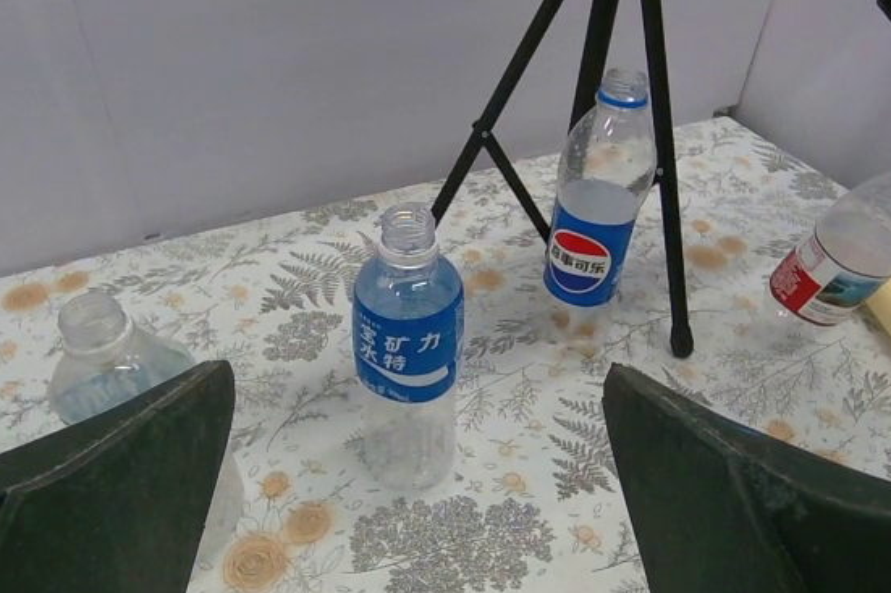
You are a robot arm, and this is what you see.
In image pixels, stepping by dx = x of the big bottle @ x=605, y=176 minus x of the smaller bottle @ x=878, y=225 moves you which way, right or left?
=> left
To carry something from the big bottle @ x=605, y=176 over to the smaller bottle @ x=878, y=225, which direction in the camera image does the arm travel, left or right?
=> right
